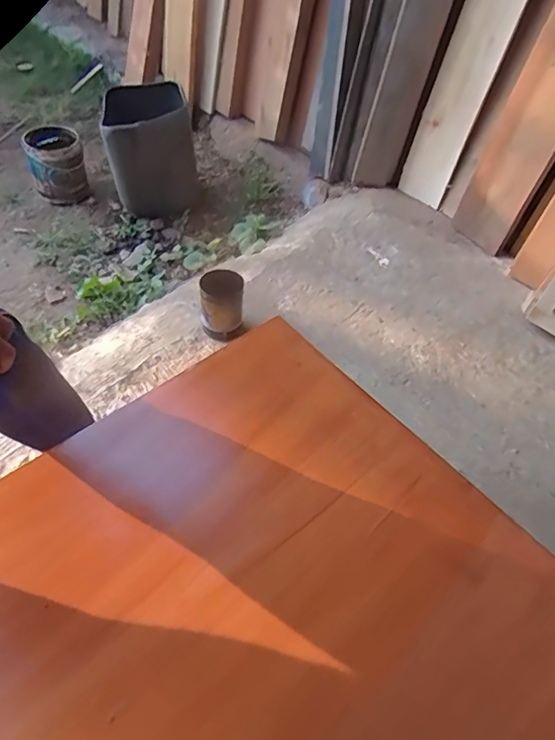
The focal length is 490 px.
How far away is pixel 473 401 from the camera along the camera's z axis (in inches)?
44.39

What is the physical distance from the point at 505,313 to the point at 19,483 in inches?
47.70

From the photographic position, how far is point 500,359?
1193 millimetres

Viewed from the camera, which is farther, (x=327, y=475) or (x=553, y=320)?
(x=553, y=320)

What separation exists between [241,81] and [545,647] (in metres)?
1.899

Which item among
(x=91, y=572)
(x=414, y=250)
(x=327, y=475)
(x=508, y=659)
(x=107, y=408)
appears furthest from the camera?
(x=414, y=250)

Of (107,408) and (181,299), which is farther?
(181,299)

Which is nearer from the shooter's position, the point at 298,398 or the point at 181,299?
the point at 298,398

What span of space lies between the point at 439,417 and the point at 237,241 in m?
0.802

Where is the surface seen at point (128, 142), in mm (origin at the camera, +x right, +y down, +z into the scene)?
(-452, -688, 1473)

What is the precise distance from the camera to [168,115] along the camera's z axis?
151.4 cm

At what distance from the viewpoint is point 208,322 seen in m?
1.145

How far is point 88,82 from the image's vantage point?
2141 millimetres

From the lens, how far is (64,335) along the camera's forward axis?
1280mm

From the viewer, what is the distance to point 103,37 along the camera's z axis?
2.287m

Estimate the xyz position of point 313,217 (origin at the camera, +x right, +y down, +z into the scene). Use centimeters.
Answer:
(11.5, -49.4, 157.4)

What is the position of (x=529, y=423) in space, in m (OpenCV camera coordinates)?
(0.569, 0.121, 1.102)

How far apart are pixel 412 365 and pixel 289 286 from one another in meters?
0.389

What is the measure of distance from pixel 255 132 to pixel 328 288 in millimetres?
863

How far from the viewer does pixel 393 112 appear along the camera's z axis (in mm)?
1615

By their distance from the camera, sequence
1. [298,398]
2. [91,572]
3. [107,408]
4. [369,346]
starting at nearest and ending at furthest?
[91,572]
[298,398]
[107,408]
[369,346]

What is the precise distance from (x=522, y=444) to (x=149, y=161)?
4.346 ft

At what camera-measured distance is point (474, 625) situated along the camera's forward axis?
51.0 cm
